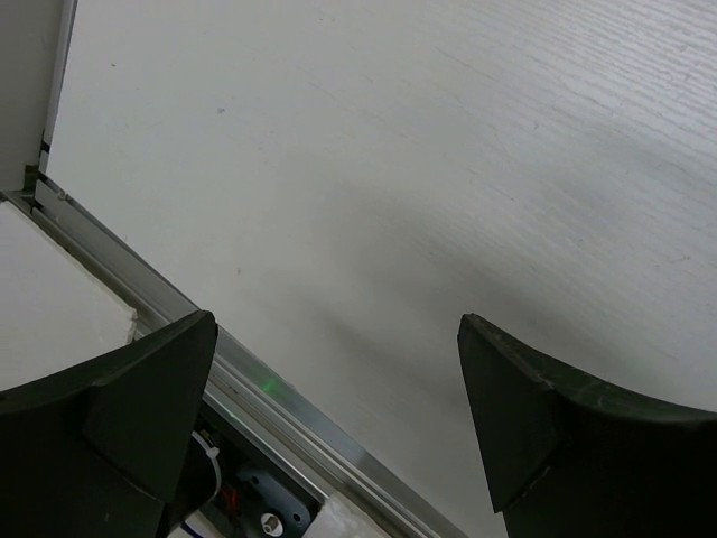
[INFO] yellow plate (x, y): not in this picture
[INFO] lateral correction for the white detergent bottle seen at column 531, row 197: not found
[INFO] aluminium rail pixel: column 259, row 387
